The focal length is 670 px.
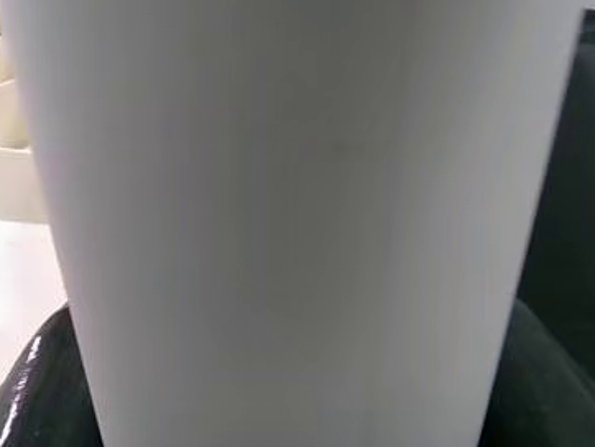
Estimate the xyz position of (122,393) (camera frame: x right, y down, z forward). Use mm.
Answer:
(-14, 14, 53)

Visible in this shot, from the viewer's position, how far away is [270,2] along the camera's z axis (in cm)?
4.0

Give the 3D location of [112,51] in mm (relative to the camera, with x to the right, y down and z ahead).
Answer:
(-12, -11, 43)

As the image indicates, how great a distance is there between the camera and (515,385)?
6.3cm

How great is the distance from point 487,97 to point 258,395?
1.07 inches

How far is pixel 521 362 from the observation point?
0.216 feet

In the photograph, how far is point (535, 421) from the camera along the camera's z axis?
6.0 cm

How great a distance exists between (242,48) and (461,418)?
3.6cm

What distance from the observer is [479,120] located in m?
0.049

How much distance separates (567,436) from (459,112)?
31 millimetres

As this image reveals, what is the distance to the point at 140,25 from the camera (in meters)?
0.041

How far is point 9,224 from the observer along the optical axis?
0.304 meters

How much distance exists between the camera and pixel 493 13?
4.5cm

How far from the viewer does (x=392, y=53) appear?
43 mm

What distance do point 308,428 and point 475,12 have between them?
0.105 ft

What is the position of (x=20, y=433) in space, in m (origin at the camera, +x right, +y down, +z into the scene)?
(-0.024, 0.019, 0.055)
